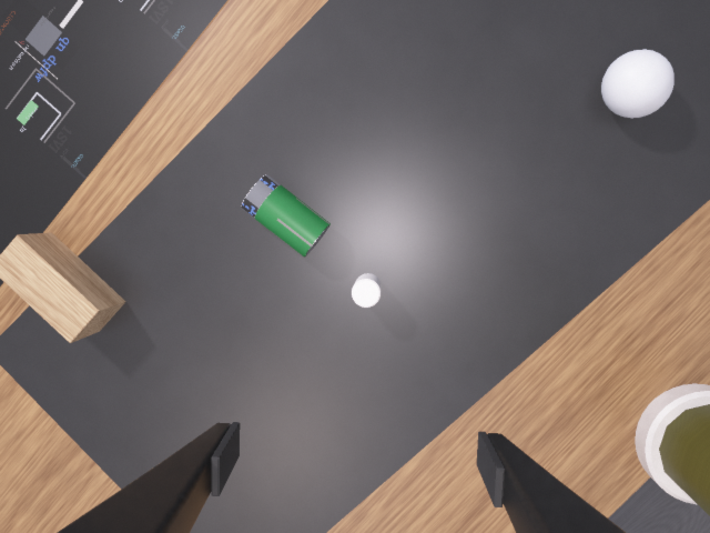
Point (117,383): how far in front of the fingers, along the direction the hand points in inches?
11.7 inches
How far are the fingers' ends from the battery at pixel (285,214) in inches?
10.7 inches
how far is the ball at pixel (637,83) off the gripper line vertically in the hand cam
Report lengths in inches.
up by 5.7 inches
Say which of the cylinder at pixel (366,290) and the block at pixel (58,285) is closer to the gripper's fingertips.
the cylinder
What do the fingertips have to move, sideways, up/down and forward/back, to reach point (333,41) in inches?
left by 0.9 inches, up by 7.4 inches and forward by 11.6 inches
